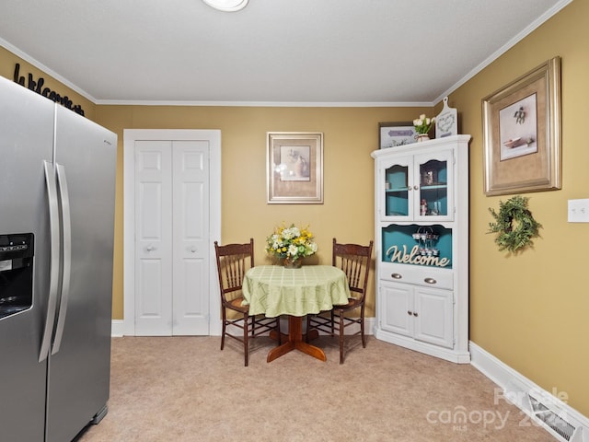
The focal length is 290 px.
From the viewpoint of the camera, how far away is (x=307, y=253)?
9.62 feet

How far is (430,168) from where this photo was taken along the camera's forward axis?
2.82 metres

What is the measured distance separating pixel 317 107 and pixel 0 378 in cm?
321

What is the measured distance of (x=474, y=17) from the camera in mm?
1865

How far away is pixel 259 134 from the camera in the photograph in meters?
3.26

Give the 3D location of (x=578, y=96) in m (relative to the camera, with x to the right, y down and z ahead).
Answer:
(1.66, -0.73, 1.67)

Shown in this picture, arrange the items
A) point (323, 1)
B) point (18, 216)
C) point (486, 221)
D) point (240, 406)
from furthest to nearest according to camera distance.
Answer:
point (486, 221) > point (240, 406) > point (323, 1) > point (18, 216)

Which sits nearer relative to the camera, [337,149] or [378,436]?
[378,436]

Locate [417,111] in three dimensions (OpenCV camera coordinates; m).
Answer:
(1.40, -1.25, 3.28)

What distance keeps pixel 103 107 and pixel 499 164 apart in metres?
3.93

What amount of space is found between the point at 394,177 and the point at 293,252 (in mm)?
1354

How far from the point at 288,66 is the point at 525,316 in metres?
2.67

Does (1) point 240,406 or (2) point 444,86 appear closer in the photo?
(1) point 240,406

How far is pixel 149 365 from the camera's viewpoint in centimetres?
260

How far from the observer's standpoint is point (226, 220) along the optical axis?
10.6ft

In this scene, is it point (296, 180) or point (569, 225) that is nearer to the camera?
point (569, 225)

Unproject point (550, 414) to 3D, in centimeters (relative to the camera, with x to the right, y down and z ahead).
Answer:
(163, 123, 182)

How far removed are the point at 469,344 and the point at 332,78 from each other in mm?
2760

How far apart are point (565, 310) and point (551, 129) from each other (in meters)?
1.13

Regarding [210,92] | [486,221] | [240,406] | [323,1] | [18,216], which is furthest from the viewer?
[210,92]

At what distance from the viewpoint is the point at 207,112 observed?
3234 millimetres

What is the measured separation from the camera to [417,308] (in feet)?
9.24

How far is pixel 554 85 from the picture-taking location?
70.4 inches
